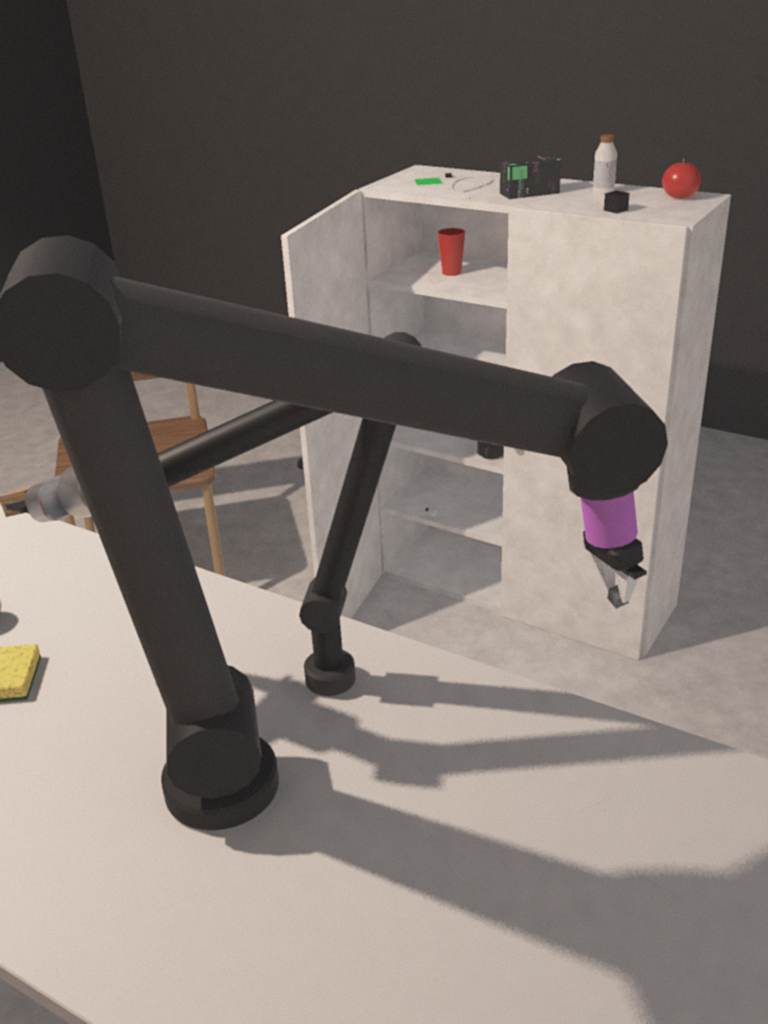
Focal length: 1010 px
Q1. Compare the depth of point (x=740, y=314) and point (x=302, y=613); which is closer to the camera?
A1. point (x=302, y=613)

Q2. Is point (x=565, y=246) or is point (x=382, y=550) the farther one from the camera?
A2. point (x=382, y=550)

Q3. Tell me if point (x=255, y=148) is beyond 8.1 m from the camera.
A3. no

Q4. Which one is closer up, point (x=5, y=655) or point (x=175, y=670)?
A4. point (x=175, y=670)

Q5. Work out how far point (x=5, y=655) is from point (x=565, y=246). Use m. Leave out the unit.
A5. 1.51

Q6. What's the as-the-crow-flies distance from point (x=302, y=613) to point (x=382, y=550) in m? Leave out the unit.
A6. 1.76

